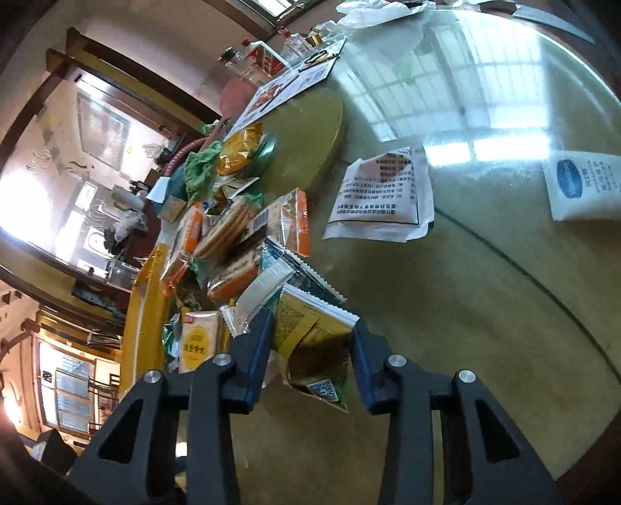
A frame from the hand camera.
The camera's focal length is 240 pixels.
Distance of the spot at pixel (377, 355) relative to the spot at pixel (115, 299)? (Unit: inches) Round it. Number only. 65
I wonder if the spot at pixel (237, 214) is further away from the camera than the spot at pixel (115, 299). No.
Estimate the camera's range to the spot at pixel (456, 162). (Unit: inches) Round it. Number only. 6
How far do you reckon the spot at pixel (237, 214) is from the spot at pixel (215, 208)? (Unit: inches) Round it. Number only. 4
What's the range from the camera to the spot at pixel (215, 208)? (Unit: inches) Round it. Number only. 11
Which has more distance from the camera: the spot at pixel (377, 355) or the spot at pixel (468, 268)? spot at pixel (468, 268)
How far is the spot at pixel (347, 126) away from the spot at pixel (456, 162)? (Unit: inches) Round it. Number only. 5
At what distance from the camera does the spot at pixel (347, 126) appear? (Unit: inches) Round it. Number only. 9
